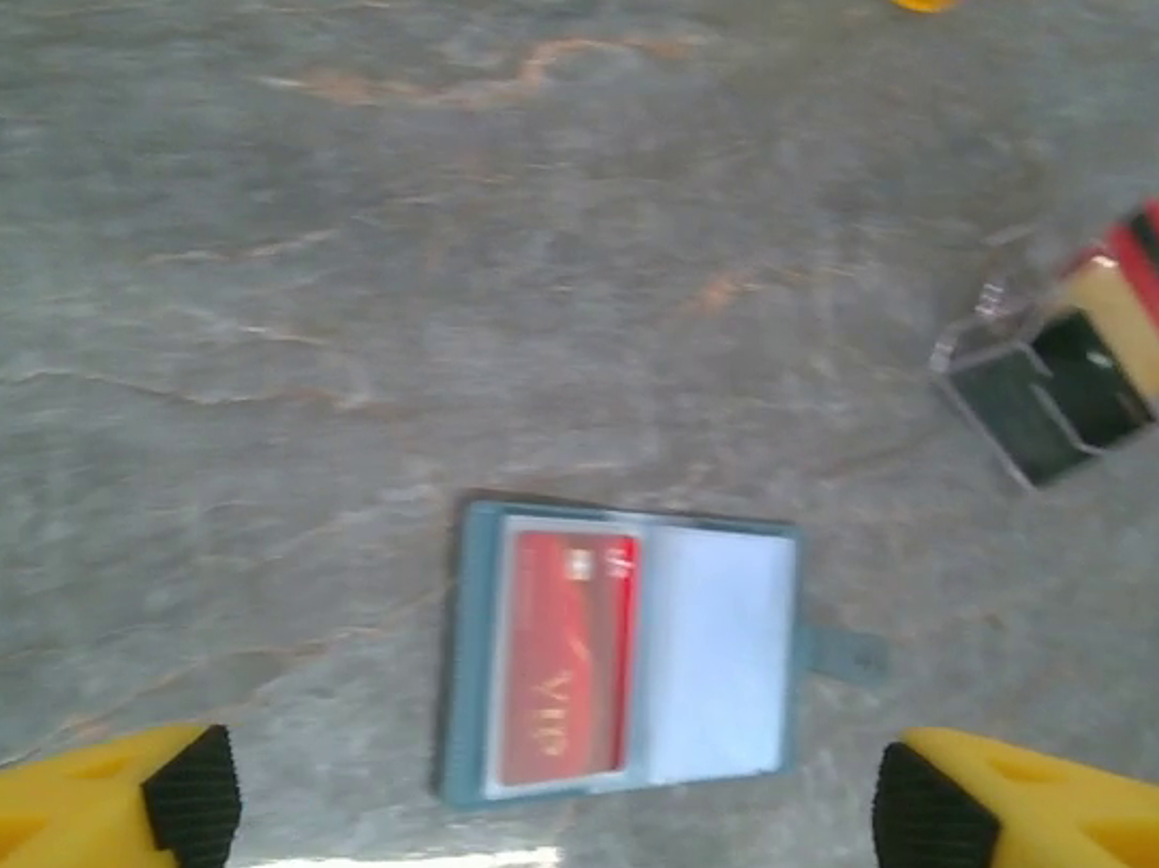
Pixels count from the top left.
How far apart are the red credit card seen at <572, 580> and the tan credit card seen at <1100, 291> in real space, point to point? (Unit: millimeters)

291 millimeters

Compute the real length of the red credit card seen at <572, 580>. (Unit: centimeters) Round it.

9 centimeters

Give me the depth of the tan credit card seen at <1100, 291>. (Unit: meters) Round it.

0.39 meters

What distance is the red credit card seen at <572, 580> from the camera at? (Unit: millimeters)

298 millimeters

